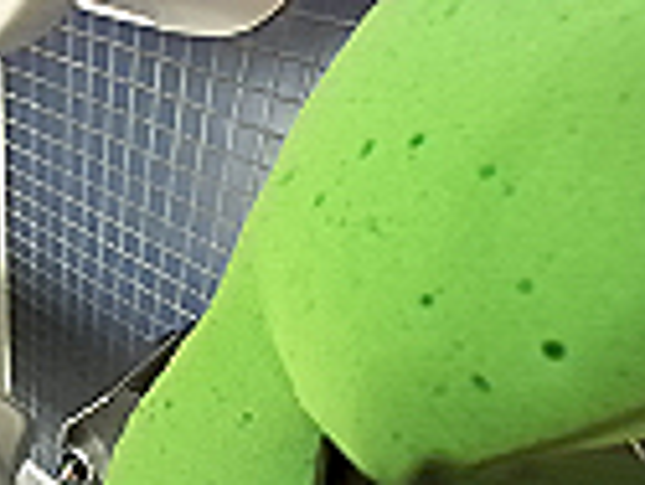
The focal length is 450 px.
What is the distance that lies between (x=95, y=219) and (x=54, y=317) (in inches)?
12.67

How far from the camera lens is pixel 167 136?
724mm

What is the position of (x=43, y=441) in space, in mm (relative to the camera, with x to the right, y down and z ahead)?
(-778, 556, 1198)

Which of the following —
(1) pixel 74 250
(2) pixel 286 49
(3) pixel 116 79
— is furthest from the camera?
(1) pixel 74 250

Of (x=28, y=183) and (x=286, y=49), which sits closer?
(x=286, y=49)

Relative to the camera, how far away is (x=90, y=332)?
0.956 metres

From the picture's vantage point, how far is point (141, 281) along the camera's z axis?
0.840m

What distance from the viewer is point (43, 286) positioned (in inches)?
39.06

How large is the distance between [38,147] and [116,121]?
0.799 ft

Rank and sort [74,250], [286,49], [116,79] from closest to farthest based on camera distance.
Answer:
[286,49] → [116,79] → [74,250]

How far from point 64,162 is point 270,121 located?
48.6 centimetres

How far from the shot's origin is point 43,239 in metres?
0.947

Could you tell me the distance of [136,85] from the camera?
2.377ft

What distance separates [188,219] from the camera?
2.454 feet

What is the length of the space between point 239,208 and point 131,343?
422 millimetres

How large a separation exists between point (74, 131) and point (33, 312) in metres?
0.497

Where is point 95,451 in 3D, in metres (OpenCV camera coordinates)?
(-0.288, 0.266, 0.550)

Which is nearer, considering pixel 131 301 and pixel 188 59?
pixel 188 59

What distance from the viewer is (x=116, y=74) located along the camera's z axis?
0.738 meters

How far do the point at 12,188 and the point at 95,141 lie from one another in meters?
0.316

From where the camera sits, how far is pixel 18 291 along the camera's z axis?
1.051 m

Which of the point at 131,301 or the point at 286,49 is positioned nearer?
the point at 286,49

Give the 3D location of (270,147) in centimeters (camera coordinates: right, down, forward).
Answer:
(-7.5, -13.7, 64.6)
